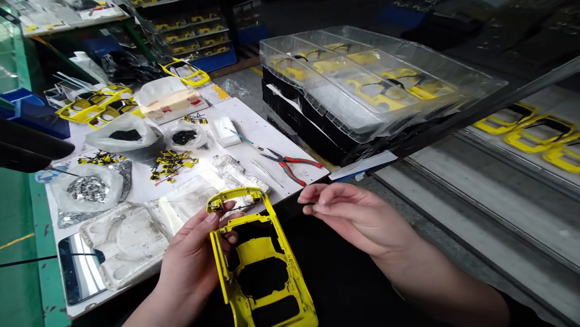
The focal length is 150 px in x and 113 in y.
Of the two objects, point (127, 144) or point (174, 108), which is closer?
point (127, 144)

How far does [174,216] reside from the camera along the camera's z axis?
0.299m

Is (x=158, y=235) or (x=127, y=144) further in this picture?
(x=127, y=144)

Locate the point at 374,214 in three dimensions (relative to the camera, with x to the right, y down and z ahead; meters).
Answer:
(0.096, 0.078, 0.186)

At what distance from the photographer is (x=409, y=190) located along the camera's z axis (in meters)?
1.074

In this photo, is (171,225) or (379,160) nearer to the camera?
(171,225)

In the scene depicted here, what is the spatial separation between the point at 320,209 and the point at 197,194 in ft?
0.914

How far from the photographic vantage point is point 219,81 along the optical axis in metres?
1.575

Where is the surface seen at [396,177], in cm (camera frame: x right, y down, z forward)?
(71.7, 13.3, 114.7)

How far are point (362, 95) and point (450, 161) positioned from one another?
742mm

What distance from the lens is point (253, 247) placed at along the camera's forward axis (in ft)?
0.767

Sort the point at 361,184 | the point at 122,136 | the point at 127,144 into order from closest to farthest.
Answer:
the point at 127,144 → the point at 122,136 → the point at 361,184

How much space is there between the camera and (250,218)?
0.231m

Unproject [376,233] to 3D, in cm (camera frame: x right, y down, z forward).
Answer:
(10.0, 10.9, 18.7)

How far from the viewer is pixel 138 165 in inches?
14.34

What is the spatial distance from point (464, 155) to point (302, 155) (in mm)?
986

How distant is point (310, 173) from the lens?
392 millimetres

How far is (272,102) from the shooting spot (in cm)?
76.4

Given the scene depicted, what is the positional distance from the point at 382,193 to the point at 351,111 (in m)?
1.040

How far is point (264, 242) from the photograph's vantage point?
0.241 m

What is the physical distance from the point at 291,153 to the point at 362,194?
235 millimetres

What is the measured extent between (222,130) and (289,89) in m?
0.346

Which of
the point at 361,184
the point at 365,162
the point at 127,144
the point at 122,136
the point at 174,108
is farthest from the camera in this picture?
the point at 361,184
